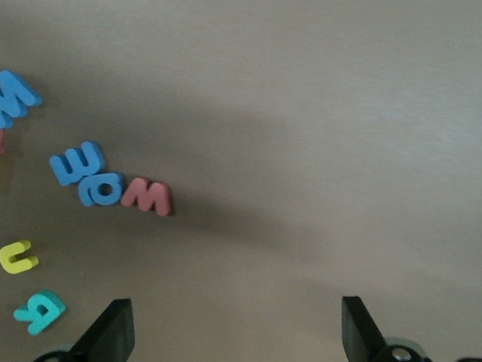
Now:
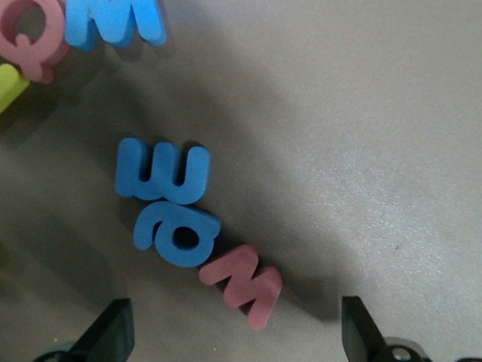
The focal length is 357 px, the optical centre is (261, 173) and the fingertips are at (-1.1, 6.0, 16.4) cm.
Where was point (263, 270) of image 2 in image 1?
[151, 185]
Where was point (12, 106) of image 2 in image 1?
out of view
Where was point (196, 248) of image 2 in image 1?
[113, 191]
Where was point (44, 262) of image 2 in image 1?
[54, 238]
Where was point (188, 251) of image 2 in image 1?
[110, 194]
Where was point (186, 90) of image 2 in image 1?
[65, 118]
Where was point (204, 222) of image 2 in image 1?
[109, 177]
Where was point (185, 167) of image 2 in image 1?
[85, 155]
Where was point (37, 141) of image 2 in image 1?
[16, 183]
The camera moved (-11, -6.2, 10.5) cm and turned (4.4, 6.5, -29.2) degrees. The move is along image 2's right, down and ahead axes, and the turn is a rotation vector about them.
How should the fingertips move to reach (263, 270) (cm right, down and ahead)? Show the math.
In image 1: (151, 185)
Lens distortion: small
Without the rotation = (151, 185) rotated by (-4.4, -6.5, 29.2) degrees = (108, 144)
Disparity in x = 108 - 263 = -155 px
Pixels from centre = 108 - 261 = -153 px
Depth = (focal length × move right - pixels from centre × move ahead) / disparity = (357 × (-11) - (-153) × 10.5) / (-155) = (-3927 - (-1606.5)) / (-155) = -2320.5 / (-155) = 15.0 cm
Right of the camera = (x - centre x) × depth / focal length = (263 - 261) × 15.0 / 357 = 0.1 cm
Down from the camera = (y - centre y) × depth / focal length = (270 - 173) × 15.0 / 357 = 4.1 cm
Offset = (right, down, depth) - fingertips = (0.1, 4.1, 15.0) - (-1.1, 6.0, 16.4) = (1.2, -1.9, -1.4) cm
Between the fingers? no
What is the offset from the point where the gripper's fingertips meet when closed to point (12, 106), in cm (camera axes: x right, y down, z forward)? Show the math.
In image 1: out of view, so can't triangulate
Depth ≈ 14.9 cm
Right of the camera ≈ -10.6 cm
Down from the camera ≈ -2.8 cm
Offset = (right, down, depth) - fingertips = (-10.6, -2.8, 14.9) - (-1.1, 6.0, 16.4) = (-9.5, -8.8, -1.5) cm
Between the fingers? no
